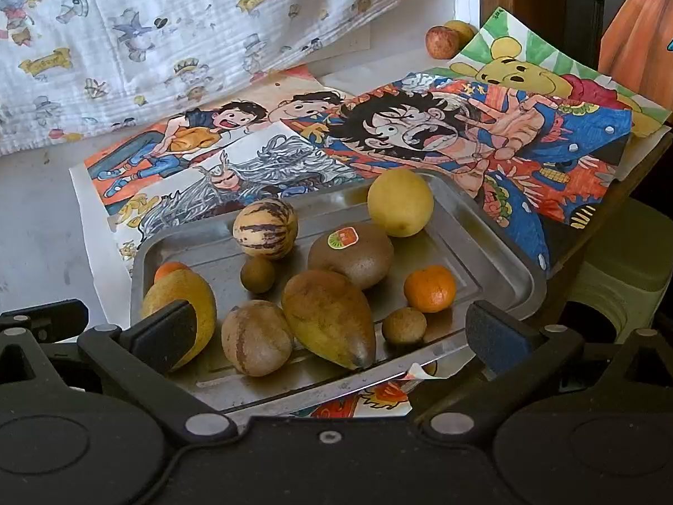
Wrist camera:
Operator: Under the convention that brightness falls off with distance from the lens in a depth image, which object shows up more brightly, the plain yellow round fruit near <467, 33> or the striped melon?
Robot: the striped melon
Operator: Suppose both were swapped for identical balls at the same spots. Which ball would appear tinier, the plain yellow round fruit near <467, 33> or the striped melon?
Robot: the plain yellow round fruit
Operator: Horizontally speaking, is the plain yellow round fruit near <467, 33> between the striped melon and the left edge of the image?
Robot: no
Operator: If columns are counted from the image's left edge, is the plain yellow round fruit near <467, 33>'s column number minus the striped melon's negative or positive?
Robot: positive
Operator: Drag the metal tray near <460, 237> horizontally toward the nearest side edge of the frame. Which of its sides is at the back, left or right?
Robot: left
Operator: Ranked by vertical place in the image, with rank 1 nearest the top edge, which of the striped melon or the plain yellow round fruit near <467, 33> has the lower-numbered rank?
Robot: the plain yellow round fruit
